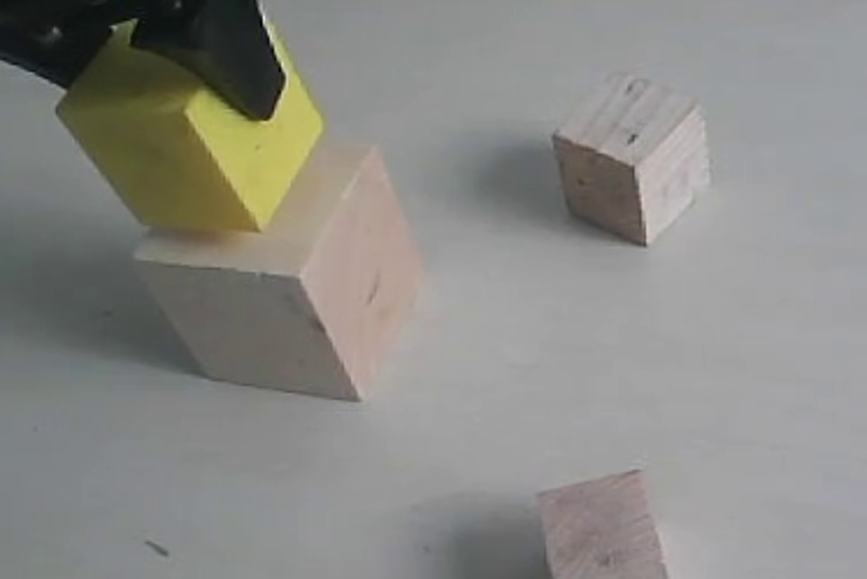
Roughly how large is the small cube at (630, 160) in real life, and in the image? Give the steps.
Actual size ≈ 7.4 cm
Edges: (578, 214), (689, 99)
Size in the image = √((689 - 578)² + (214 - 99)²) = 160 px
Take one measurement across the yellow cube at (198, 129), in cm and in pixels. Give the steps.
Actual size ≈ 9.3 cm
Edges: (68, 127), (321, 131)
Size in the image = √((321 - 68)² + (131 - 127)²) = 253 px
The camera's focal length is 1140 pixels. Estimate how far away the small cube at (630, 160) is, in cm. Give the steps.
Depth = focal length × actual size / size in the image = 1140 × 7.4 / 160 = 52.7 cm
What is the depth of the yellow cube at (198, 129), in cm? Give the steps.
Depth = focal length × actual size / size in the image = 1140 × 9.3 / 253 = 41.9 cm
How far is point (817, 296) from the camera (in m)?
0.492
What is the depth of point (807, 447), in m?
0.445
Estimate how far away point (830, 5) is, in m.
0.615
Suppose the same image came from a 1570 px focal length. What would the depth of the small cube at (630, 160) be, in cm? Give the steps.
Depth = focal length × actual size / size in the image = 1570 × 7.4 / 160 = 72.6 cm
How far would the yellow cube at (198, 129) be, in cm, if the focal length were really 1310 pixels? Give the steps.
Depth = focal length × actual size / size in the image = 1310 × 9.3 / 253 = 48.2 cm
